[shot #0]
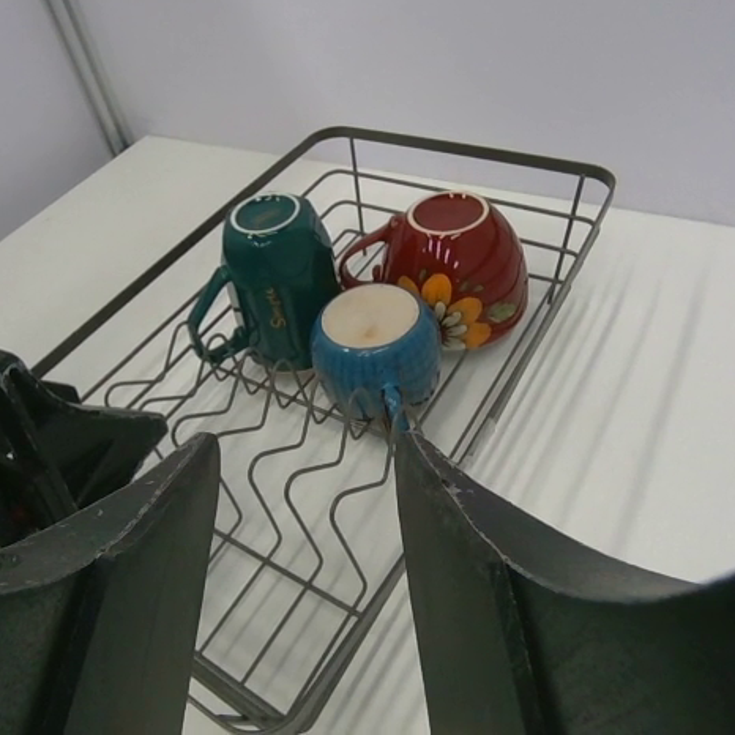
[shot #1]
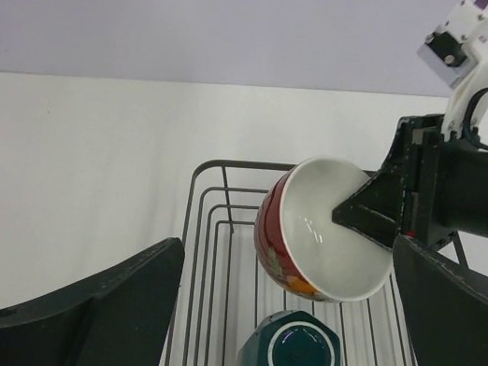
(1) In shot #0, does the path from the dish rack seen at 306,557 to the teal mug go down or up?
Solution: up
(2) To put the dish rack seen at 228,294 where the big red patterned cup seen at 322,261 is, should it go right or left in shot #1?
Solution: right
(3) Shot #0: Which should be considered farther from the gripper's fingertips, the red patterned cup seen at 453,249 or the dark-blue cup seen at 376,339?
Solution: red patterned cup
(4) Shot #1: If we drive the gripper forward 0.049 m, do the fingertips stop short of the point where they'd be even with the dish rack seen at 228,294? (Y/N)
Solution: Y
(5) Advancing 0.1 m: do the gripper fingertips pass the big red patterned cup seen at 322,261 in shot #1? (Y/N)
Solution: Y
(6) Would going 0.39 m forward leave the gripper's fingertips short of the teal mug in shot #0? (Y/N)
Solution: N
